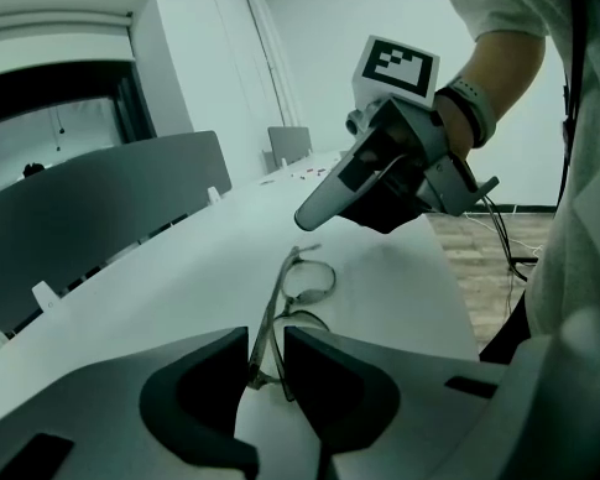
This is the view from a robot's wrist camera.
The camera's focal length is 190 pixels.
<question>What distance is the spot at pixel [317, 171] from the camera at? Give it in cm. No need to be exact. Reply in plain English.</question>
<answer>Its depth is about 76 centimetres.</answer>
<question>What distance is the spot at pixel [403, 124] from the camera at? Give it in cm. No need to be exact. Reply in plain English.</question>
<answer>Its depth is about 12 centimetres.</answer>
<question>What distance is the spot at pixel [319, 281] from the camera at? Give it in cm. No need to be exact. Reply in plain English.</question>
<answer>Its depth is about 19 centimetres.</answer>
<question>What distance is the spot at pixel [245, 207] from the camera at? Give it in cm. No need to be exact. Reply in plain English.</question>
<answer>Its depth is about 50 centimetres.</answer>
<question>What distance is the spot at pixel [218, 314] from the camera at? Give it in cm. No need to be exact. Reply in plain English.</question>
<answer>Its depth is about 17 centimetres.</answer>
